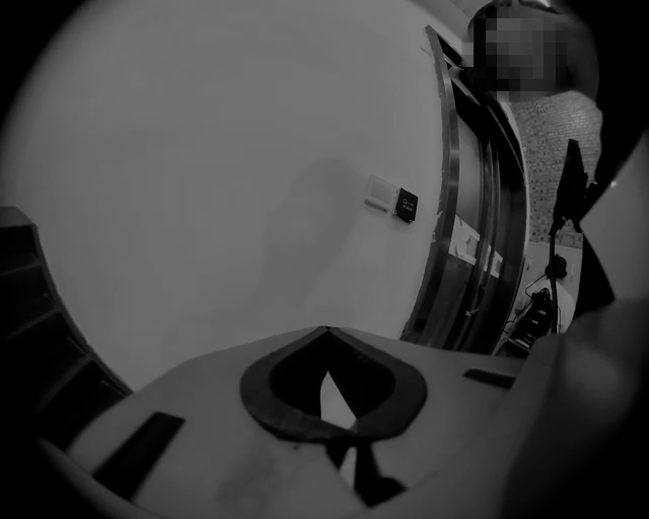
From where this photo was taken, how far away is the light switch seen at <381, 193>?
Roughly 41.2 cm
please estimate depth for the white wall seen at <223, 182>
Roughly 29.3 cm
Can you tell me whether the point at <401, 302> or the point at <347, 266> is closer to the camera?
The point at <347, 266>
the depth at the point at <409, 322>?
Roughly 51.3 cm
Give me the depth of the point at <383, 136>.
Roughly 38.9 cm
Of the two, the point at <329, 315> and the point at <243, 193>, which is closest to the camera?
The point at <243, 193>
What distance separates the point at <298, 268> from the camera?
Roughly 37.5 cm
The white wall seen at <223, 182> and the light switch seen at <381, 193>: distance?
Roughly 41.6 cm
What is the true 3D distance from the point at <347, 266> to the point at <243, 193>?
Roughly 31.8 cm
